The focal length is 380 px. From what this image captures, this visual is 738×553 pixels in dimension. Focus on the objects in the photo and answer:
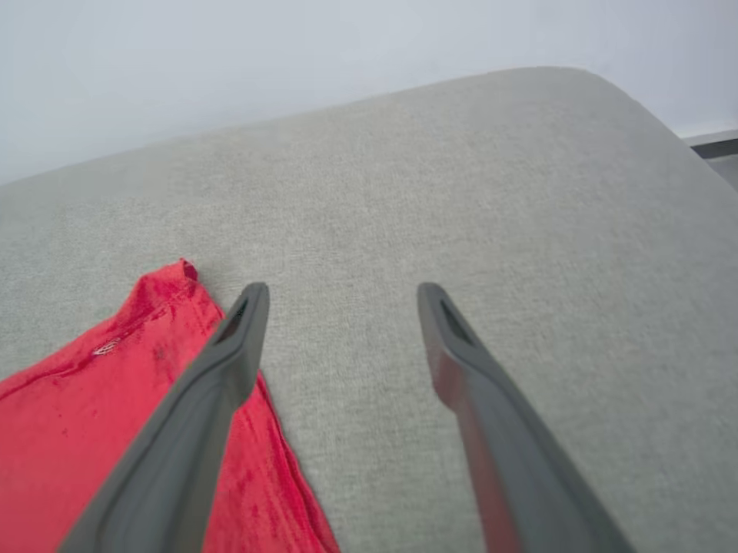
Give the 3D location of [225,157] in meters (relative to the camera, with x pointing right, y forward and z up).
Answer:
(-0.144, 0.368, 0.120)

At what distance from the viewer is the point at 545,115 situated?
13.42 inches

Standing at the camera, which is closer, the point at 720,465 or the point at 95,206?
the point at 720,465

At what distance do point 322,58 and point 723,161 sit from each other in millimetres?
783

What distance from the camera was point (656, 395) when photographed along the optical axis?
0.630 ft

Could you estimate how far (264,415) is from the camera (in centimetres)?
19.7

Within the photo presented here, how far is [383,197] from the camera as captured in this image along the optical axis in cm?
29.3

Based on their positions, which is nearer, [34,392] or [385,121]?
[34,392]

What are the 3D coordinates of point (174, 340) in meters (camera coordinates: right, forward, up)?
(-0.122, 0.228, -0.040)

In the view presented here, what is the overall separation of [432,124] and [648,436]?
28.2 cm

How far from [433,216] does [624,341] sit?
0.446 feet

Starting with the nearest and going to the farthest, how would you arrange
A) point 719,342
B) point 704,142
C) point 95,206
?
point 719,342, point 95,206, point 704,142

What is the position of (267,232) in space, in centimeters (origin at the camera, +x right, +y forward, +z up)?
(-7.8, 28.4, 3.4)

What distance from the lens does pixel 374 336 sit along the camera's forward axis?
0.735ft

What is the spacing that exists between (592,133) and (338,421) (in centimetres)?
30.4

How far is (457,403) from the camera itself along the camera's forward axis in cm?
8.3

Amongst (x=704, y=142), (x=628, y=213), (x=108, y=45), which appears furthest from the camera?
(x=704, y=142)

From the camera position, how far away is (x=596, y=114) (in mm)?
339

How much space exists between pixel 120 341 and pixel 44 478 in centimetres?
8.5

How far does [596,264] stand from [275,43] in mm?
499

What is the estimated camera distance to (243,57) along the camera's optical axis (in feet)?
1.708

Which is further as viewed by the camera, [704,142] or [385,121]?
[704,142]

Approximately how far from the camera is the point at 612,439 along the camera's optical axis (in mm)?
183
